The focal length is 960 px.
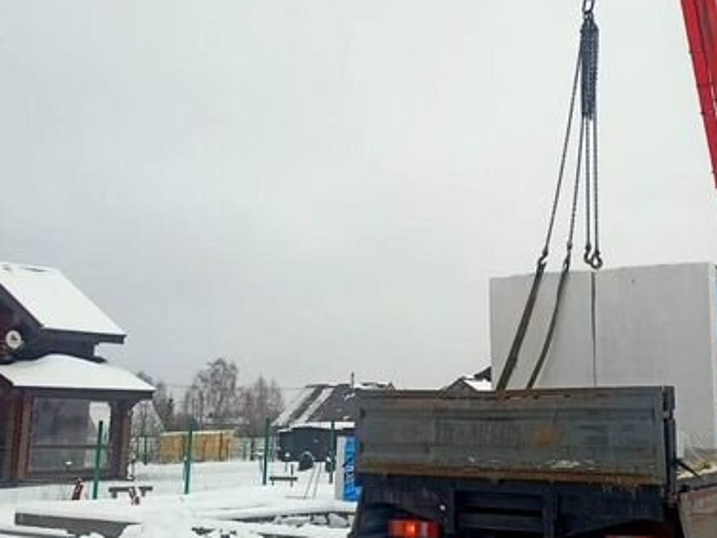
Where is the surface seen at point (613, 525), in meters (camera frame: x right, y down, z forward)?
(1.61, 1.62, 5.94)

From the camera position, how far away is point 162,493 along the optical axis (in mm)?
22332

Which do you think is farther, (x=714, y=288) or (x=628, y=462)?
(x=714, y=288)

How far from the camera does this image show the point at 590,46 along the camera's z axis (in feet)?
27.8

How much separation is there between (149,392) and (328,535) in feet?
55.9

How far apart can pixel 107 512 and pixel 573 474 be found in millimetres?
9702

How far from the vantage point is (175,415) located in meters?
58.7

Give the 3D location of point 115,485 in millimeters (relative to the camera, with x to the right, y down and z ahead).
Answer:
(-6049, 5432, 24703)

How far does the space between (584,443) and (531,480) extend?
0.46 meters

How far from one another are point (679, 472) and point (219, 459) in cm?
3372

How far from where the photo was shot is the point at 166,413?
51.5m

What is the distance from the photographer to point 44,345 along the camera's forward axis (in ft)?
92.8

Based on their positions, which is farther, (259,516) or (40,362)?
(40,362)

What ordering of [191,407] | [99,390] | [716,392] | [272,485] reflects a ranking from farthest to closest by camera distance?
[191,407] > [99,390] > [272,485] > [716,392]

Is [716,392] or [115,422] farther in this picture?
[115,422]

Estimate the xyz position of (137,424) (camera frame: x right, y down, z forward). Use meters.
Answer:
(-8.37, 5.96, 37.61)

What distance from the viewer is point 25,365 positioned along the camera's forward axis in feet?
89.0

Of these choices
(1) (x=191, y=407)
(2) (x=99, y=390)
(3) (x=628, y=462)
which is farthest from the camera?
(1) (x=191, y=407)

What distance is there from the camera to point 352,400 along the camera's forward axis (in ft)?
23.9

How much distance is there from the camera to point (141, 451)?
35166 millimetres

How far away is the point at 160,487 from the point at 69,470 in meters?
4.71

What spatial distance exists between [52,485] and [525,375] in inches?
815

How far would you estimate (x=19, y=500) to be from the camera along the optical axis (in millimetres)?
21487
